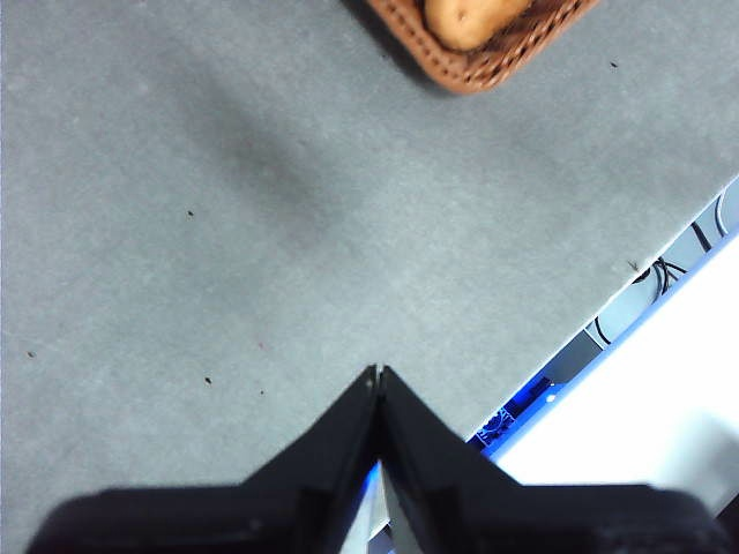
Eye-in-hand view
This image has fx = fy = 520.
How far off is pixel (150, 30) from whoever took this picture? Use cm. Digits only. 41.1
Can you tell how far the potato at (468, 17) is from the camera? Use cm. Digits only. 37.6
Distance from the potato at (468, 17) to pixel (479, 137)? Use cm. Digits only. 8.4
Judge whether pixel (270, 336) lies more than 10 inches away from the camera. yes
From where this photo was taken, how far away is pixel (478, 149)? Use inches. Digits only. 15.8
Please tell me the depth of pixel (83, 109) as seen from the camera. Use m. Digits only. 0.400
